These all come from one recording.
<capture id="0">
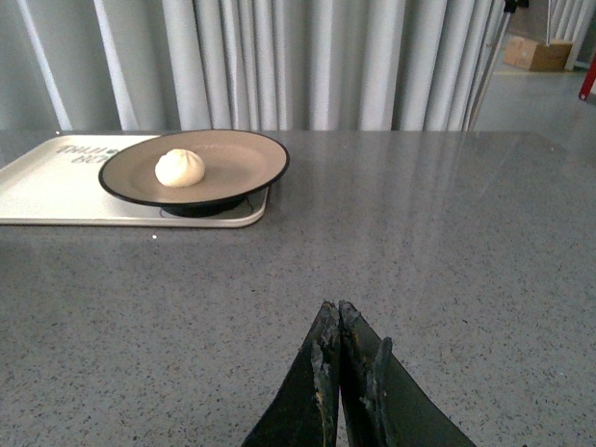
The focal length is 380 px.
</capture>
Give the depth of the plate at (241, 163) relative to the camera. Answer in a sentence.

Its depth is about 519mm.

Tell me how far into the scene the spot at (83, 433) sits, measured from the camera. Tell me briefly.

Approximately 232mm.

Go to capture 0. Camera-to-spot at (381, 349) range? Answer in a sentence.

It's roughly 78mm from the lens.

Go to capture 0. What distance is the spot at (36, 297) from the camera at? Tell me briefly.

Somewhere near 333mm.

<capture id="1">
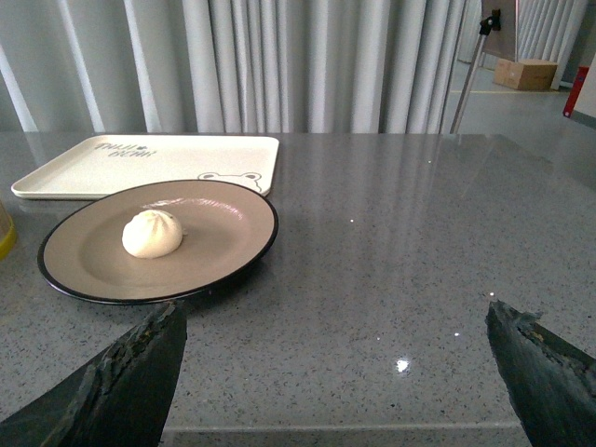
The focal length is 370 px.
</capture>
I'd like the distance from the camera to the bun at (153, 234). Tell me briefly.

Depth: 358mm.

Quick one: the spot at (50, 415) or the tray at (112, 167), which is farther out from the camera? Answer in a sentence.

I think the tray at (112, 167).

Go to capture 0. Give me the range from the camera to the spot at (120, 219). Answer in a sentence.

The spot at (120, 219) sits about 428mm away.

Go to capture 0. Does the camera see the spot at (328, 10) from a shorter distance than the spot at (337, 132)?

yes

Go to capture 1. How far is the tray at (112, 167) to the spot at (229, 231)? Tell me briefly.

Straight line: 349mm.

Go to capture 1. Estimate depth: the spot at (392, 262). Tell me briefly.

About 401mm.

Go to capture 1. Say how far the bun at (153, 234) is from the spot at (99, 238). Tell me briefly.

Roughly 70mm in a straight line.

